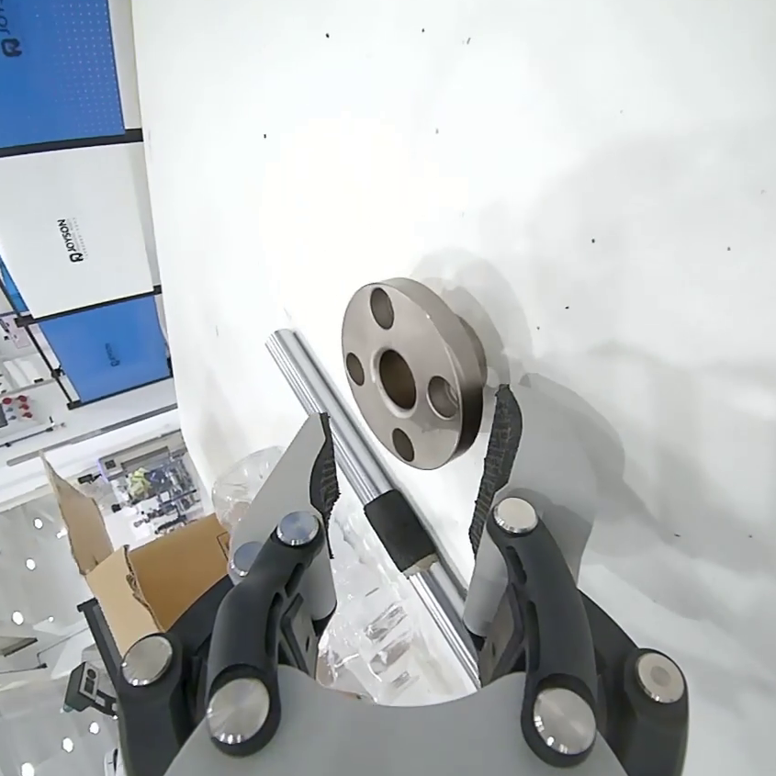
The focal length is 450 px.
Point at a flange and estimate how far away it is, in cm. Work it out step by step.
Position in the image: (415, 373)
Endpoints: (387, 280), (448, 463)
Size in pixels = √((448 − 387)² + (463 − 280)²) = 193 px
Actual size ≈ 5.1 cm
Depth = focal length × actual size / size in pixels = 450 × 5.1 / 193 = 11.9 cm
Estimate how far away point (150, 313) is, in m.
3.853
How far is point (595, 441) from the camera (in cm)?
10.4
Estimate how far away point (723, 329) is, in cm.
7.4
